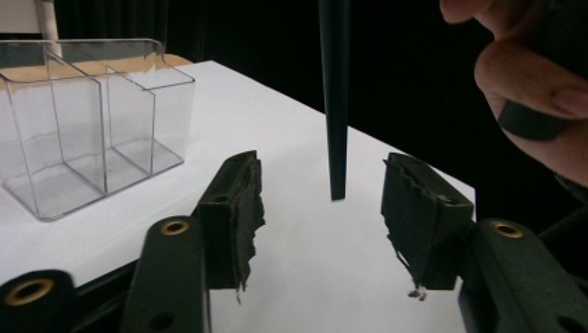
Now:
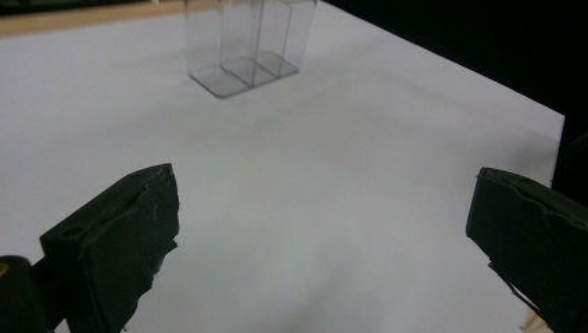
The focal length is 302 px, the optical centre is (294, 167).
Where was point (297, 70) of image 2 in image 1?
[181, 159]
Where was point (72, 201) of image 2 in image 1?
out of view
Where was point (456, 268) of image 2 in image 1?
out of view
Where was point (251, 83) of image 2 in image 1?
[104, 190]
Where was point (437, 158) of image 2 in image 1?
[354, 270]
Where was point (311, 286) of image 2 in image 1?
out of view
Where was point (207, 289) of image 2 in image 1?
out of view
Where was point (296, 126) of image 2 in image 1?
hidden
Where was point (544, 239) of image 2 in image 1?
on the gripper
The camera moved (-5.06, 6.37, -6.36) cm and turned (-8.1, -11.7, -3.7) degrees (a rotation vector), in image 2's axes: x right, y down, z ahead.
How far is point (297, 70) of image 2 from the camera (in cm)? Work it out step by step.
Same point in image 1: (181, 159)
Lens distortion: small
With the camera's turn undone = (181, 159) rotated by (8.1, 11.7, 3.7) degrees = (248, 112)
Shift in x = 248 − 297 = -49 px
Pixels from centre = 248 − 294 = -46 px
Depth = (focal length × move right − pixels from centre × move ahead) / shift = (302 × (-5.06) − (-46) × (-6.36)) / (-49) = (-1528.12 − 292.56) / (-49) = -1820.68 / (-49) = 37.2 cm
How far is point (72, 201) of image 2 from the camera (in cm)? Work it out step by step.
Same point in image 1: out of view, so can't triangulate
Depth ≈ 19.1 cm
